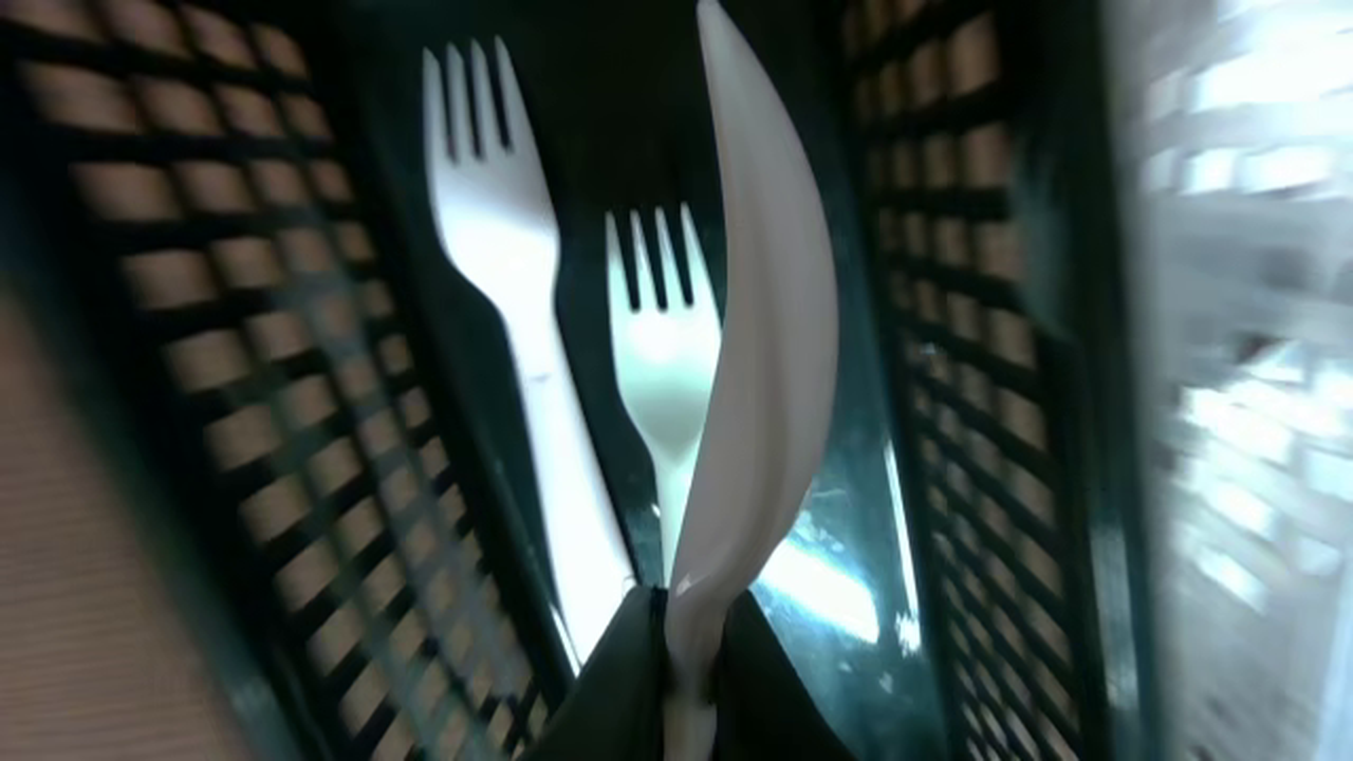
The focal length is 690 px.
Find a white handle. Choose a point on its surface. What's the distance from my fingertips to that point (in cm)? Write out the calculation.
Where the fingertips would meet: at (674, 625), depth ≈ 9.5 cm
White handle: at (588, 561), depth ≈ 18.3 cm
Ahead = object depth - fingertip depth = 18.3 - 9.5 = 8.8 cm
Right of the fingertips ≈ -2.4 cm
Down from the fingertips ≈ 1.4 cm
Total distance = √(ahead² + right² + down²) = √(8.8² + (-2.4)² + 1.4²) = 9.2 cm
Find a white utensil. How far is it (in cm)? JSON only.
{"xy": [491, 193], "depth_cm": 15.9}
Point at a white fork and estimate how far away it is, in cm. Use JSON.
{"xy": [664, 339], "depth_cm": 16.5}
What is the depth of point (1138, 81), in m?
0.143
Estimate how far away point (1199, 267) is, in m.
0.155
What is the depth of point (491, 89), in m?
0.152
